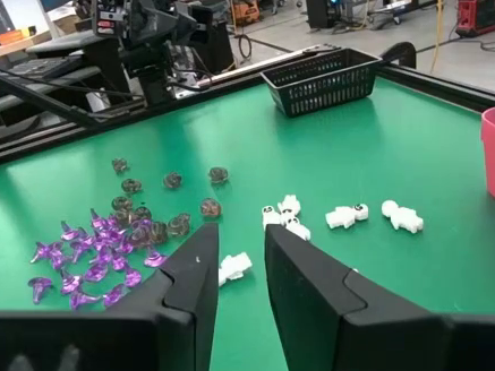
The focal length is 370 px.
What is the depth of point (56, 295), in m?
0.341
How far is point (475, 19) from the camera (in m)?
2.679
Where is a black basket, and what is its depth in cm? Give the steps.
Location: (316, 83)
Endpoints: (272, 95), (376, 66)
Size in pixels = √((376 - 272)² + (95 - 66)²) = 108 px
Actual size ≈ 15.0 cm
Distance from the camera = focal length · actual size / size in pixels = 370 · 15.0 / 108 = 51.4 cm
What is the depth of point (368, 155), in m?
0.405
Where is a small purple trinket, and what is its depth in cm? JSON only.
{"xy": [40, 283], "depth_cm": 35.8}
